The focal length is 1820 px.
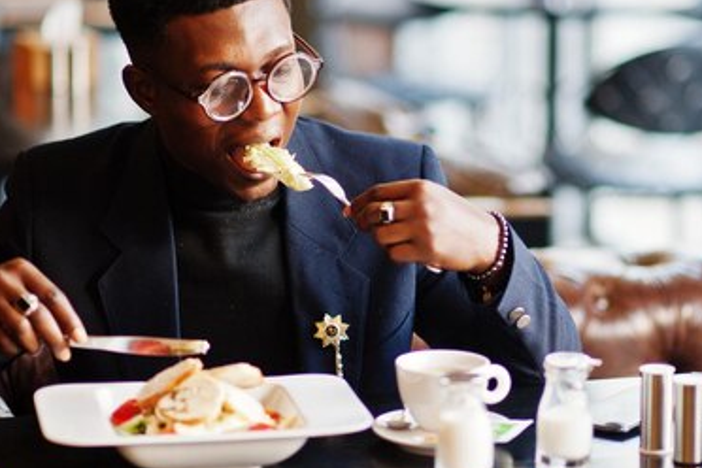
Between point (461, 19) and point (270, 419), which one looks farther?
point (461, 19)

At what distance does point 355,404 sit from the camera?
6.60 feet

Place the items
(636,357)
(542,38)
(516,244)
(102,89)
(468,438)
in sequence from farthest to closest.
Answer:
(542,38)
(102,89)
(636,357)
(516,244)
(468,438)

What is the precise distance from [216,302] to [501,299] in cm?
38

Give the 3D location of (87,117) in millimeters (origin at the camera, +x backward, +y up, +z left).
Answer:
(-4785, 303, 686)

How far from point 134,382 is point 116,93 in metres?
3.09

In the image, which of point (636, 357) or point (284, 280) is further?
point (636, 357)

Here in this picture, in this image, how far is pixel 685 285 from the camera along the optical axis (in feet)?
10.4

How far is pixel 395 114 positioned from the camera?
5243mm

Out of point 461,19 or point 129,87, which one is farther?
point 461,19

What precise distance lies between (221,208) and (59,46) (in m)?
2.82

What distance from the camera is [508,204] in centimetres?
401

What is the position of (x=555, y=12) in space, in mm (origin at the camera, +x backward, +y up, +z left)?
(-6077, 743, -686)

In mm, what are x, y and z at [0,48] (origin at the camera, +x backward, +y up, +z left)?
(-8089, 819, 1541)

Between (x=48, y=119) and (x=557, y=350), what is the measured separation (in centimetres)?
269

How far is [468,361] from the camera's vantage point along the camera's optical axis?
199 centimetres

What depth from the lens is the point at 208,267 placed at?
236cm

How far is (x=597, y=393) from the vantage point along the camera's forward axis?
7.35ft

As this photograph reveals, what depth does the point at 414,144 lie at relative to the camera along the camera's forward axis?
2488 mm

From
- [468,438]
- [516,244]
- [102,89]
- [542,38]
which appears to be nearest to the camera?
[468,438]

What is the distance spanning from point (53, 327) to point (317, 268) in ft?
1.48

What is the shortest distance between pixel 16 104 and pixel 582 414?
3.34 meters

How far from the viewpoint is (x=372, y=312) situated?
2414 mm
